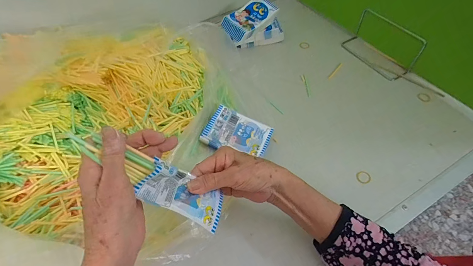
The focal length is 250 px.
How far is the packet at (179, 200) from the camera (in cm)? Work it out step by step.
Edge pixels: (135, 185), (217, 225)
Physical size ≈ 10.5 cm
Size in the image = sqrt((217 - 135)^2 + (225 - 185)^2) = 91 px
Distance from the camera = focal length * physical size / size in the image = 250 * 10.5 / 91 = 28.8 cm
